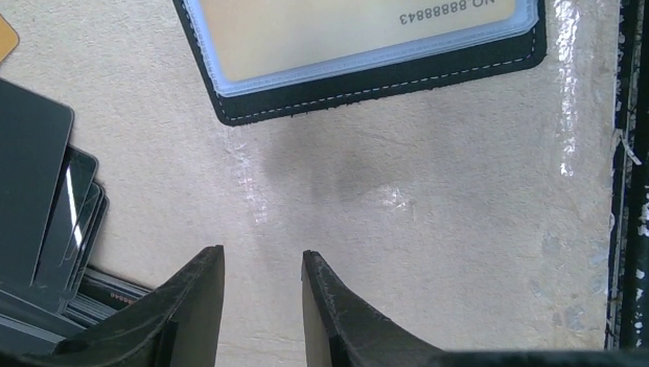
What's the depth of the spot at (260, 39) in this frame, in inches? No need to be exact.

Close to 5 in.

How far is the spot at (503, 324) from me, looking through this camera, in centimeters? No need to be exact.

The camera is 19 cm from the spot at (503, 324).

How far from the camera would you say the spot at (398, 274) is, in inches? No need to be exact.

Looks like 7 in.

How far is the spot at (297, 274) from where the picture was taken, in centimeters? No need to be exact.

About 19 cm from the camera.

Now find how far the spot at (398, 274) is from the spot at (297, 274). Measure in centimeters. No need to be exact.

4 cm or so.

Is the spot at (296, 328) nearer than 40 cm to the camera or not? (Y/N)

Y

